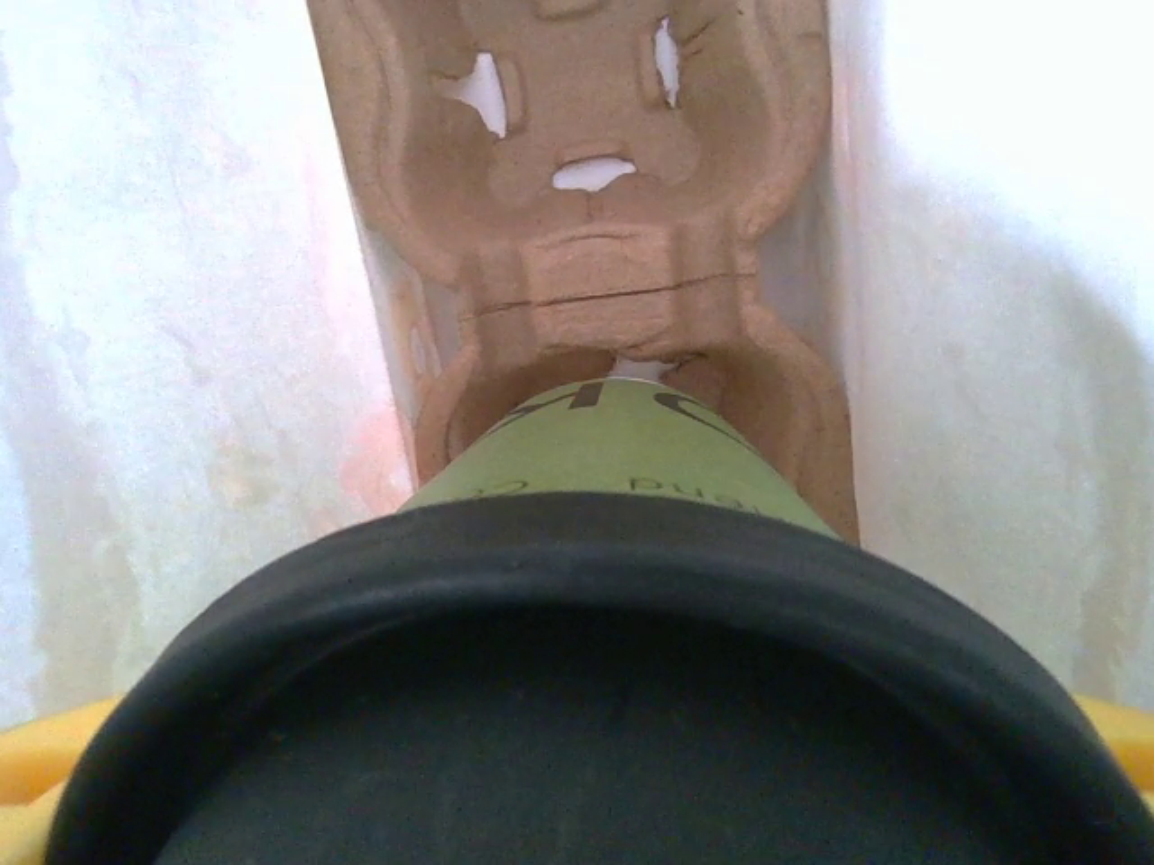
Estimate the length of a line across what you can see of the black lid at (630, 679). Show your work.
Physical size ≈ 8.0 cm
Edge pixels: (145, 679), (1050, 679)
Apparent size = 1050 - 145 = 905 px
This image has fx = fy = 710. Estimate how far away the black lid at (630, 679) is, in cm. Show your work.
Depth = focal length · physical size / apparent size = 710 · 8.0 / 905 = 6.3 cm
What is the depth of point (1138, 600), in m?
0.218
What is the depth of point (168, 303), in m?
0.218
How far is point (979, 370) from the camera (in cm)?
20.1
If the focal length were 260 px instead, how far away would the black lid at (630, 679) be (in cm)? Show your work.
Depth = focal length · physical size / apparent size = 260 · 8.0 / 905 = 2.3 cm
